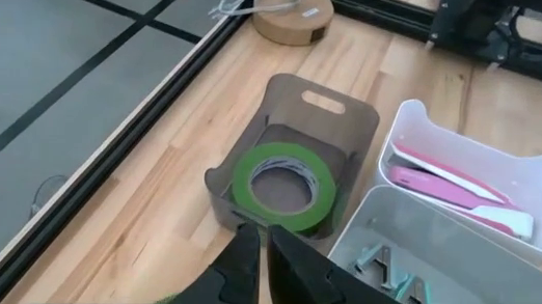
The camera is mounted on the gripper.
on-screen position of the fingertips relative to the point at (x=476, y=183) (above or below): below
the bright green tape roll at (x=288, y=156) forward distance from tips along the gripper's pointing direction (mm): 304
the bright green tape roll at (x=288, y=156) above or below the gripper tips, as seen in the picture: above
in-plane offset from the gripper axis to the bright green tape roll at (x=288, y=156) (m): right: 0.05, down: 0.05
